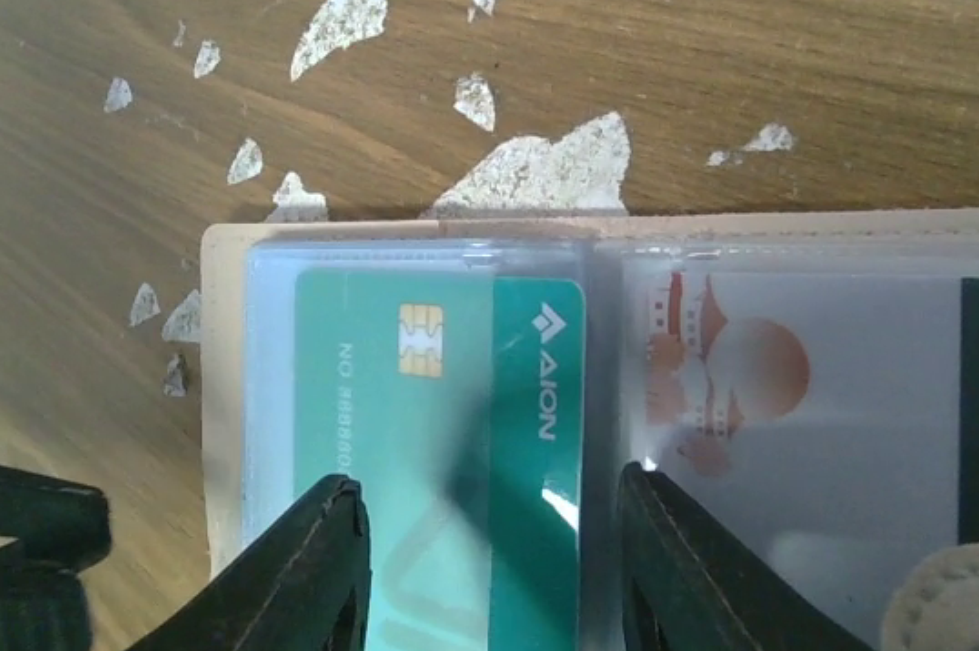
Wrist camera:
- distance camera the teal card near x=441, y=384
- About 0.106 m
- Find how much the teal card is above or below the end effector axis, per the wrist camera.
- 0.010 m up
